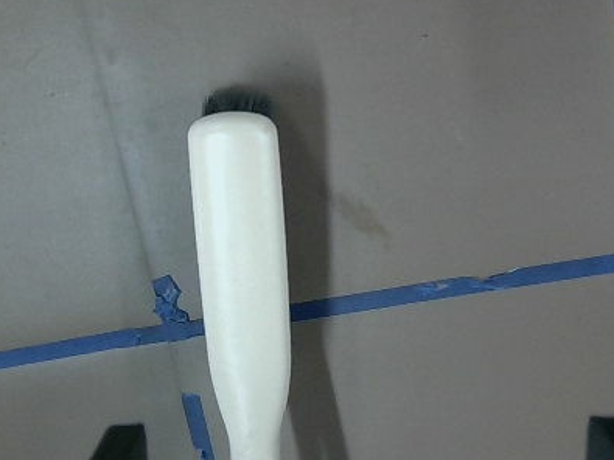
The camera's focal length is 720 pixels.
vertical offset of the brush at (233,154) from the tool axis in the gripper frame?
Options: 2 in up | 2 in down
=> 2 in up
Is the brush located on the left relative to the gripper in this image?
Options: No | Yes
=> Yes
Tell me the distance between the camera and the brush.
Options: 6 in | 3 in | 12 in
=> 12 in
